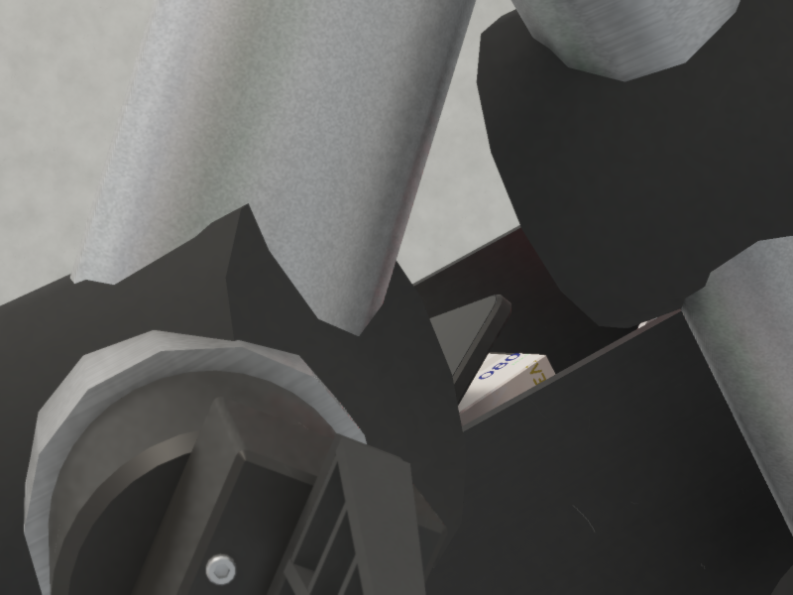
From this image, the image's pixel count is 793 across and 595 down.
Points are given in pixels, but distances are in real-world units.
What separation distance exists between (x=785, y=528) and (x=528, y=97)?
0.745 feet

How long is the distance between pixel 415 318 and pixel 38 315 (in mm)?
100

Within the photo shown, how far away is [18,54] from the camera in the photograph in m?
3.52

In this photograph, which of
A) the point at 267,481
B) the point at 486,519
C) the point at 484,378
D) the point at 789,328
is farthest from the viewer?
the point at 484,378

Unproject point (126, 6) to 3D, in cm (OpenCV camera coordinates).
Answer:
(-53.5, -57.7, 349.1)

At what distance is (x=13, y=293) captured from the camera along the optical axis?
3.64 metres

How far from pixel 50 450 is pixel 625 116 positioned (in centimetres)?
18.5

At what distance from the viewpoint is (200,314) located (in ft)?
1.30

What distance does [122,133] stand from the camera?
0.43 metres

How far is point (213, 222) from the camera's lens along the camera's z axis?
0.41 metres

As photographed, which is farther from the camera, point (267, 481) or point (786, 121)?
point (786, 121)

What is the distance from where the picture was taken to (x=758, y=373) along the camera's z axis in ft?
1.65

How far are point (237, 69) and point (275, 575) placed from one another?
16.0 centimetres

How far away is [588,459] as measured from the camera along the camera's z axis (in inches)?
24.43

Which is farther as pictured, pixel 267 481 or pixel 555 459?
pixel 555 459

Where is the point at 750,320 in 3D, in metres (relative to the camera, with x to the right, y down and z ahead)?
(0.100, 0.007, 0.496)

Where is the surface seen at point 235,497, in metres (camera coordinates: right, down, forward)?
(-0.026, 0.033, 0.288)

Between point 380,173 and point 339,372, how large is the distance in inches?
1.94

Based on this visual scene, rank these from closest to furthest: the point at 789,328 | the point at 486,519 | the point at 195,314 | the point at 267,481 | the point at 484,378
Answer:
the point at 267,481
the point at 195,314
the point at 789,328
the point at 486,519
the point at 484,378

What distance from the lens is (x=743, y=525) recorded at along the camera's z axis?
0.63m

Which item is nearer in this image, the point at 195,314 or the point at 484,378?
the point at 195,314

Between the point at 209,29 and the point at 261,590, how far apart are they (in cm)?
17.1

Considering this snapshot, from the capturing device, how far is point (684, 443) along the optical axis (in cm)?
62.5
